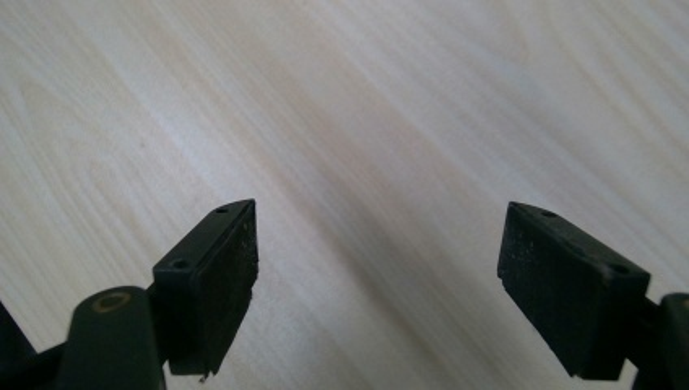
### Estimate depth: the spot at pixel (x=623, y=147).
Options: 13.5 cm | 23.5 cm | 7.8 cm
13.5 cm

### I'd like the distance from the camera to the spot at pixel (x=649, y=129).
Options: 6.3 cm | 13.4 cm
13.4 cm

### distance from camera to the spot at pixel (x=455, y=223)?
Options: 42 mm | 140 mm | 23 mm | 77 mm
140 mm

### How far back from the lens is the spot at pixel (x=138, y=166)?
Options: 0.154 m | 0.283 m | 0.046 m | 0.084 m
0.154 m

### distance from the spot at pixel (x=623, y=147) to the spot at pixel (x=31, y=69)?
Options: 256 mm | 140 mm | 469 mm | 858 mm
256 mm

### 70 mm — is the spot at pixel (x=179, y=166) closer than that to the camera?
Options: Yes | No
No

